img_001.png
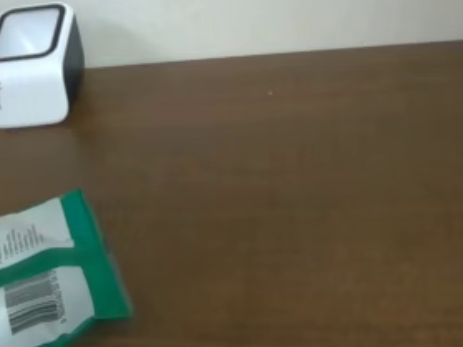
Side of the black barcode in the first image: left.
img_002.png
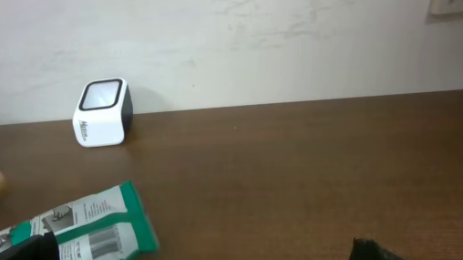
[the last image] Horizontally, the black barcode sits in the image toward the left.
